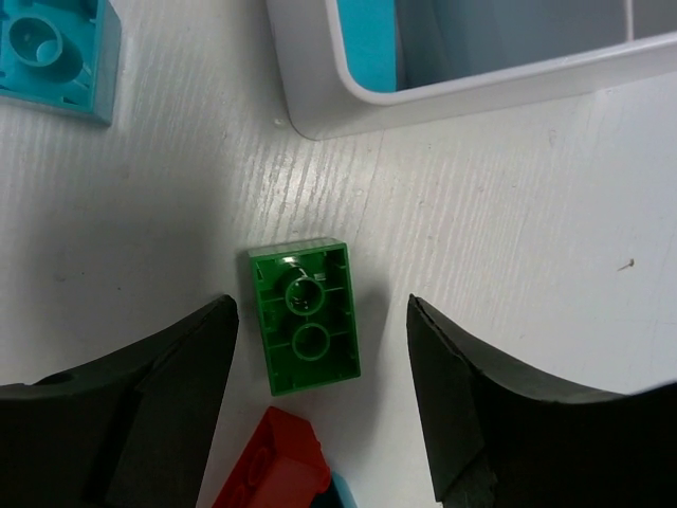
<question>Would the gripper be moving away from the white bin near (596,44) if it traveled left? Write 1 for yes and 0 for no.</question>
<answer>1</answer>
<question>Consider the green brick near (302,277). Is the white bin near (596,44) to its right or its left in the image?</question>
<answer>right</answer>
<question>For the white bin near (596,44) to reach the green brick near (302,277), which vertical direction in the image does it need to move?</question>
<answer>down</answer>
<question>When the white bin near (596,44) is the comparison point, does the green brick near (302,277) sit farther from the camera or closer to it?</question>
<answer>farther</answer>
